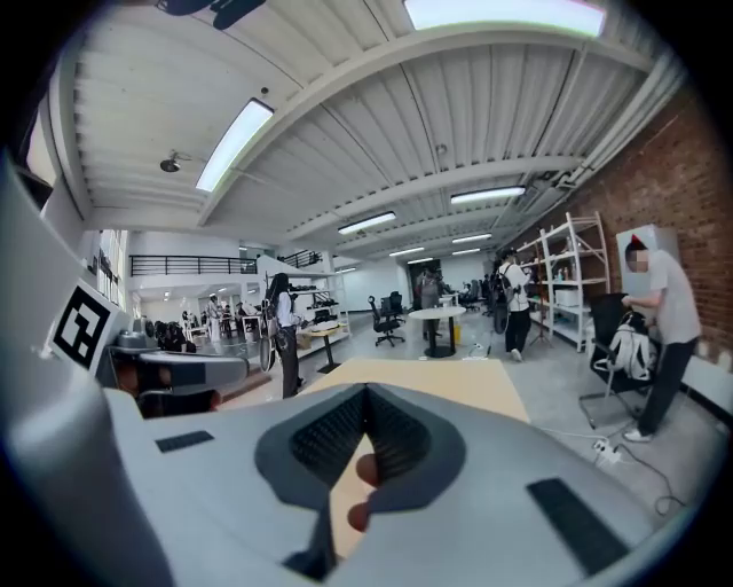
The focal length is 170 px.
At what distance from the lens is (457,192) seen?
110.16 inches

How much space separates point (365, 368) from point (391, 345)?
2786 millimetres

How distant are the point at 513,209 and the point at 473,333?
3237mm

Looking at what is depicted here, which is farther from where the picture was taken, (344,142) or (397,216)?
(397,216)

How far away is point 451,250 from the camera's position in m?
5.158

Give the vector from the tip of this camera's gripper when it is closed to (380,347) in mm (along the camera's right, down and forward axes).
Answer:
(293, 1077, 3562)

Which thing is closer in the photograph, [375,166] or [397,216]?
[375,166]

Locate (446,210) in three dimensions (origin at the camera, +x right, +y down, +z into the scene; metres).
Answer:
(1.840, -2.013, 3.619)

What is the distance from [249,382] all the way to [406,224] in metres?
4.824

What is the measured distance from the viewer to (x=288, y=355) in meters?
2.090

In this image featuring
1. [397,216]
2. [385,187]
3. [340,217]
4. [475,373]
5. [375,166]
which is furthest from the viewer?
[397,216]

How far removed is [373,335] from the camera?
15.575ft

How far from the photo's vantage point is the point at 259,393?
207.0cm

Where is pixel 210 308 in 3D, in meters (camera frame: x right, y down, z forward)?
(-5.002, 0.409, 4.371)

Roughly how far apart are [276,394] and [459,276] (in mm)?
5853

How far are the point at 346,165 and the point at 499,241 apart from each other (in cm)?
536.0

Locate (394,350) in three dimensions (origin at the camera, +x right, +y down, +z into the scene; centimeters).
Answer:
(54.5, 110.0, 340.1)

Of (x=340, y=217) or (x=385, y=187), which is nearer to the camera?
(x=385, y=187)

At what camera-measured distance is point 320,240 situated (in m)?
4.640

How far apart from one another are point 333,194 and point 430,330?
282.4 cm

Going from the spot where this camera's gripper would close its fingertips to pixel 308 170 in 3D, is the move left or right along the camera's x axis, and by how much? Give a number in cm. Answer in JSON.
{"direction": "left", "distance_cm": 75.6}

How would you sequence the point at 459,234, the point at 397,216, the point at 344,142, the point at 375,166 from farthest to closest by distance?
the point at 459,234
the point at 397,216
the point at 375,166
the point at 344,142

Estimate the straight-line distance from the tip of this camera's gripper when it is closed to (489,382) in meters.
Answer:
0.863

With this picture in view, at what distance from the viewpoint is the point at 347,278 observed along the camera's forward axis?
20.158 feet

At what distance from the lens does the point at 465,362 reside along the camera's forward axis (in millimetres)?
891

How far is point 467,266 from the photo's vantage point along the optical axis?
17.191 ft

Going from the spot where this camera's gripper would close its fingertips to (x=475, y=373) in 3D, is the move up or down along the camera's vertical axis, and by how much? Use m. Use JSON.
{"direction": "down", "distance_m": 0.342}
